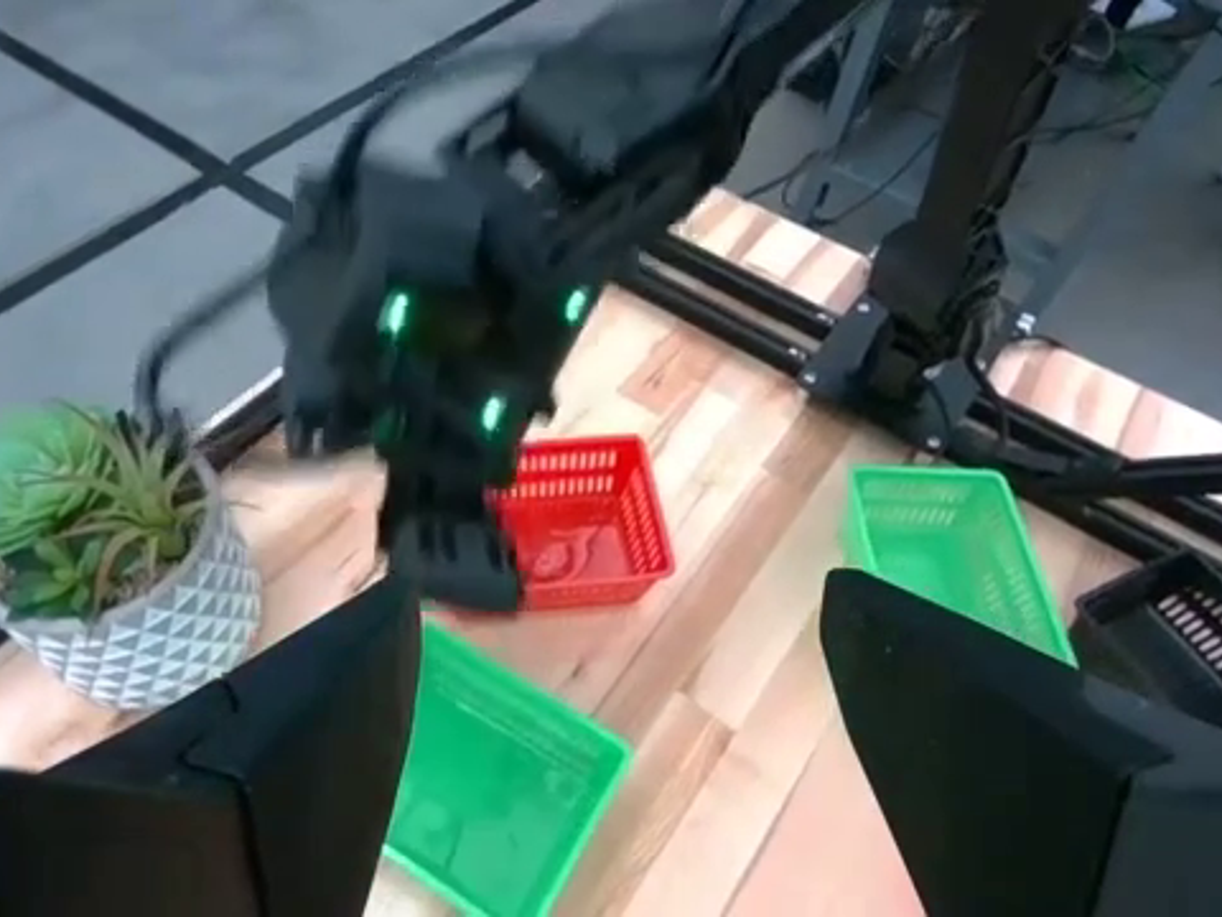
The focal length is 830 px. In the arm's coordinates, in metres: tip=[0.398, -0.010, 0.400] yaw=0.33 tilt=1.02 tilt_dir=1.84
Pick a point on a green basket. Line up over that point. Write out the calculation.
Green basket: at (512, 775)
Where the gripper would land: below the picture
Error right in the picture ≈ 0.005 m
Error up in the picture ≈ 0.107 m
Picture right, in the arm's axes = (cos(yaw), sin(yaw)) = (cos(0.33), sin(0.33)) = (0.946, 0.324)
Picture up, in the arm's axes = (-sin(yaw), cos(yaw)) = (-0.324, 0.946)
Move = error right × picture right + error up × picture up = 0.005 × (0.946, 0.324) + 0.107 × (-0.324, 0.946) = (-0.030, 0.103) m
Goal = tip + move = (0.398, -0.010) + (-0.030, 0.103) = (0.368, 0.093) m
Length of the move = √((-0.030)² + 0.103²) = 0.107 m
Lined up to begin with (within 0.02 m)? 0.107 ≥ 0.02, so no
